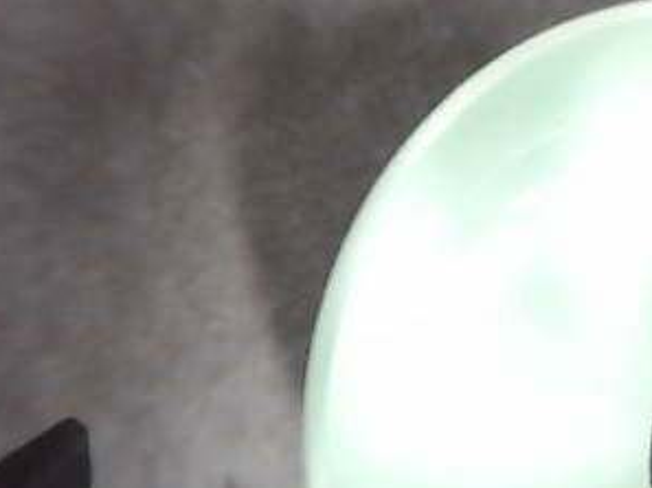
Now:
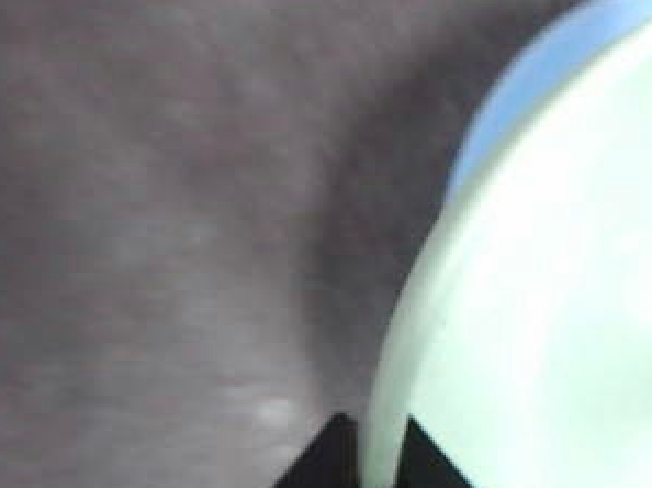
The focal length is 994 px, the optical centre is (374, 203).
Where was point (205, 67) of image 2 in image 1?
out of view
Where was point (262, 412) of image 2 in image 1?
out of view
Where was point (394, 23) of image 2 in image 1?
out of view
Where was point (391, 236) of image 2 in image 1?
out of view
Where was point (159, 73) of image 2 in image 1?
out of view
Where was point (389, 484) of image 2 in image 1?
on the gripper
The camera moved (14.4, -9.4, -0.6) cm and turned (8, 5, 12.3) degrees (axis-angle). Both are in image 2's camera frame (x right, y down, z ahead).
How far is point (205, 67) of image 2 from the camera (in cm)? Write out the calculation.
Same point in image 1: out of view, so can't triangulate
Depth: about 28.0 cm
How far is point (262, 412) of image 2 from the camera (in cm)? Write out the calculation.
Same point in image 1: out of view, so can't triangulate
Depth: about 26.2 cm
